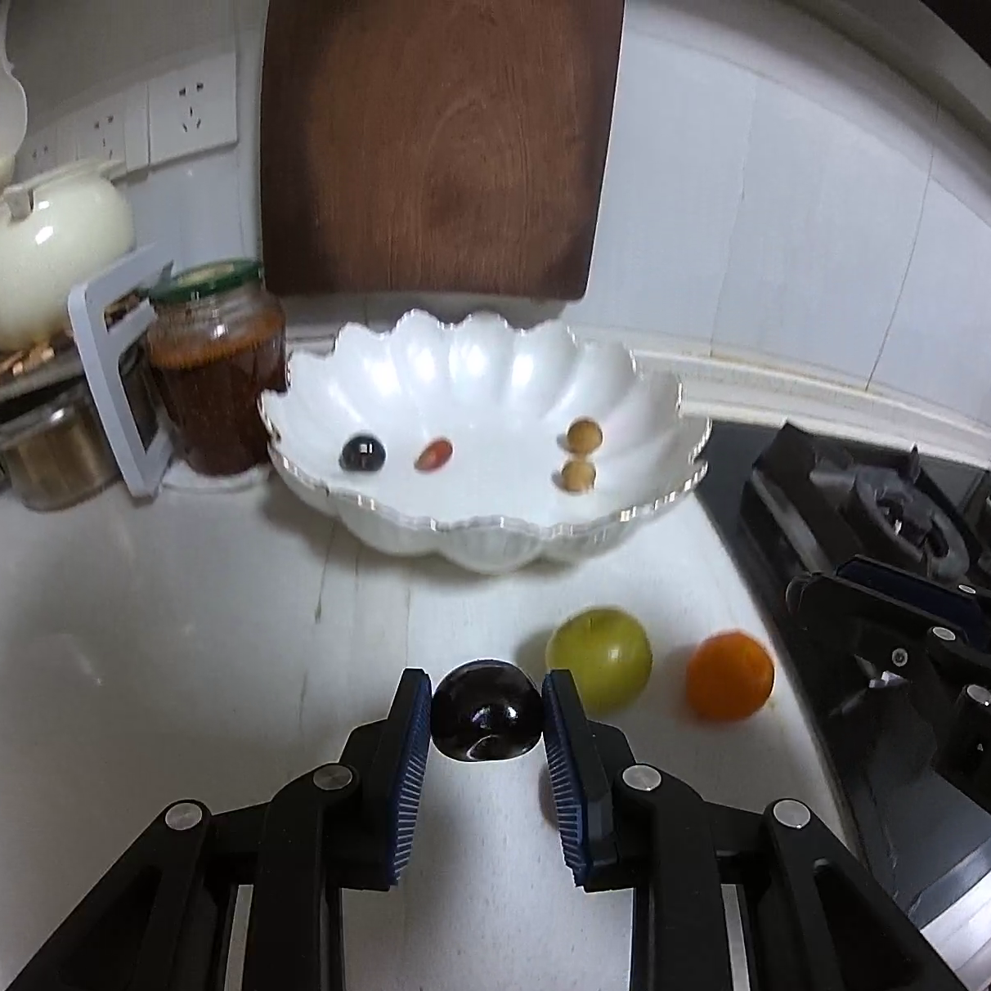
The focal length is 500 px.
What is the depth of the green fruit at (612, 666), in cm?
21.6
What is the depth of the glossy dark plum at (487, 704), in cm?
12.6
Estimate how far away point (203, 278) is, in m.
0.25
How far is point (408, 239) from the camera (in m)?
0.33
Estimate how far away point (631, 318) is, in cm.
42.4
